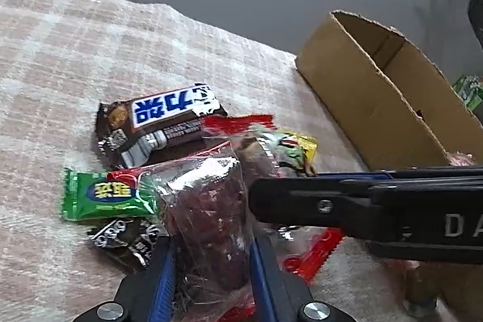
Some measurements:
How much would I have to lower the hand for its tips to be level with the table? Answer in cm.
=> 1.8 cm.
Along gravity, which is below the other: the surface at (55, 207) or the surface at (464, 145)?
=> The surface at (55, 207).
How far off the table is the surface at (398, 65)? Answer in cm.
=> 3.4 cm.
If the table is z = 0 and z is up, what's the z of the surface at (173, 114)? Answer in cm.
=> 1.6 cm.
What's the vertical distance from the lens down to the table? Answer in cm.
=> 13.1 cm.
